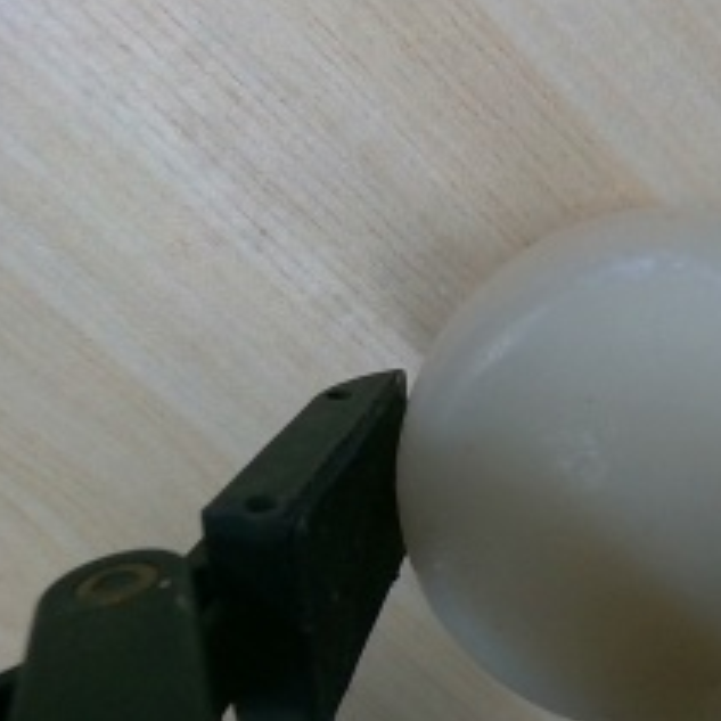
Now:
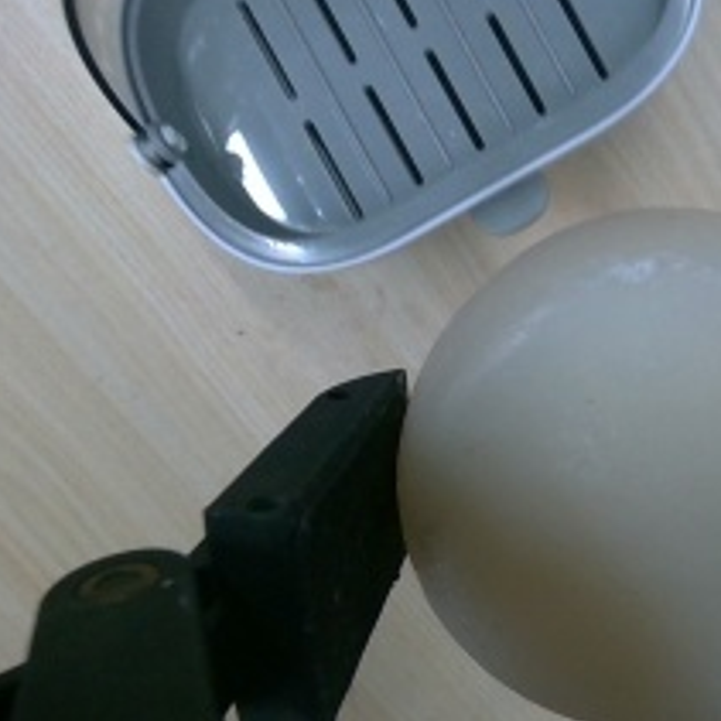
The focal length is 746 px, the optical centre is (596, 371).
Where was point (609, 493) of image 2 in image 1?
moved
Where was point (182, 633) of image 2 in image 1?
on the gripper
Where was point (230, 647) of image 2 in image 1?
on the gripper
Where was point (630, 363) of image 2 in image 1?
moved
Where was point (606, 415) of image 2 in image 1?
moved
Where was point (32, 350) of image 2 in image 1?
out of view
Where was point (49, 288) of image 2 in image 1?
out of view
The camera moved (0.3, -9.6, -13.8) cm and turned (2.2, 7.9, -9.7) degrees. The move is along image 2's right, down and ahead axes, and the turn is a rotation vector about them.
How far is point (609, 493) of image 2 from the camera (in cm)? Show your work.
Match in image 1: it moved, so can't triangulate
Depth by eye ≈ 7.9 cm
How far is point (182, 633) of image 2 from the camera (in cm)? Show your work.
Match in image 1: it moves with the camera, so can't triangulate
Depth by eye ≈ 5.8 cm
